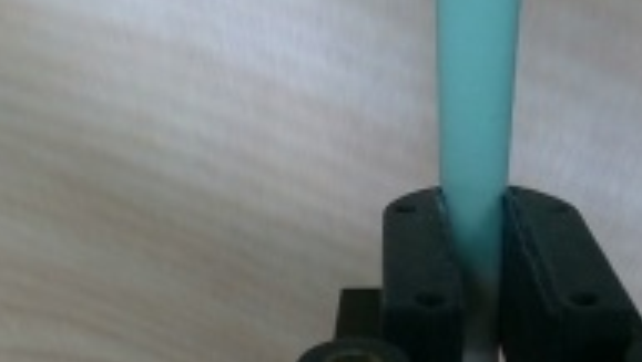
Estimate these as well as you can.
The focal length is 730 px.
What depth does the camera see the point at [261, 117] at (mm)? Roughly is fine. 154
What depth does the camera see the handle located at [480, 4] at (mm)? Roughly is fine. 81
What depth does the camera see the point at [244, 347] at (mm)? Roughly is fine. 150
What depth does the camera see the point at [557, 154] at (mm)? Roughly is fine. 144
